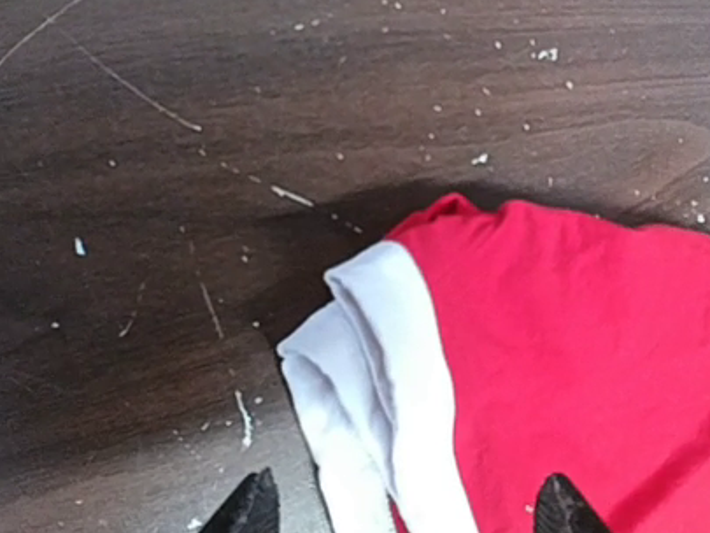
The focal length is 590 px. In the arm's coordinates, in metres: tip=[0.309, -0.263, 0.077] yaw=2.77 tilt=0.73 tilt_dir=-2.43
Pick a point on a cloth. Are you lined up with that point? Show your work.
Cloth: at (493, 353)
Spot straight below the gripper: (318, 431)
Offset right in the picture ≈ 0.051 m
Offset up in the picture ≈ 0.021 m
Picture right, in the arm's axes = (cos(yaw), sin(yaw)) = (cos(2.77), sin(2.77)) = (-0.932, 0.363)
Picture up, in the arm's axes = (-sin(yaw), cos(yaw)) = (-0.363, -0.932)
Move = offset right * picture right + offset up * picture up = 0.051 * (-0.932, 0.363) + 0.021 * (-0.363, -0.932) = (-0.055, -0.001) m
New position = tip + move = (0.309, -0.263) + (-0.055, -0.001) = (0.254, -0.264) m
Length of the move = sqrt((-0.055)^2 + (-0.001)^2) = 0.055 m
Lined up (within 0.02 m)? 0.055 >= 0.02, so no
